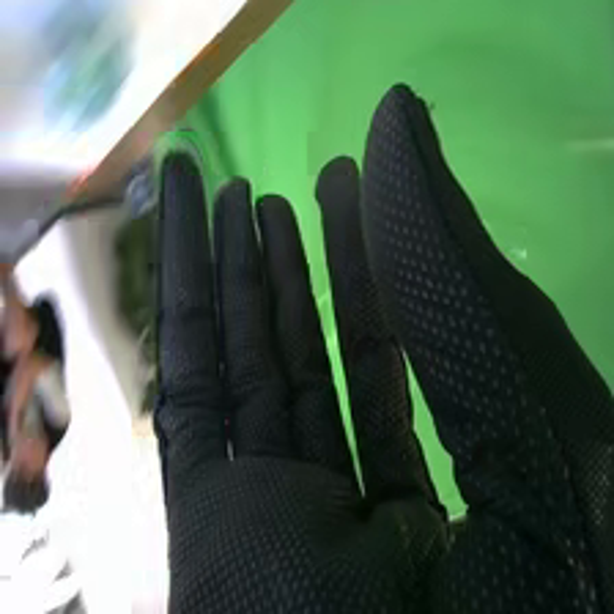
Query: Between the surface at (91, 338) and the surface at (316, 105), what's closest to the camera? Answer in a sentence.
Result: Comparing how far the surface at (91, 338) and the surface at (316, 105) are from the camera, the nearer is the surface at (316, 105).
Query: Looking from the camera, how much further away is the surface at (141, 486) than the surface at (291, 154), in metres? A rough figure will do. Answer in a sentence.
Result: With the surface at (291, 154) set to zero depth, the surface at (141, 486) sits at 1.5 metres.
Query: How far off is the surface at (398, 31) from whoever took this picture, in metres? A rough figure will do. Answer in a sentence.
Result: In camera coordinates, the surface at (398, 31) has a depth of 1.0 metres.
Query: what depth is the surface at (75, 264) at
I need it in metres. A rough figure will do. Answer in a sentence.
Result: Looking through the camera, the surface at (75, 264) is about 2.4 metres away.
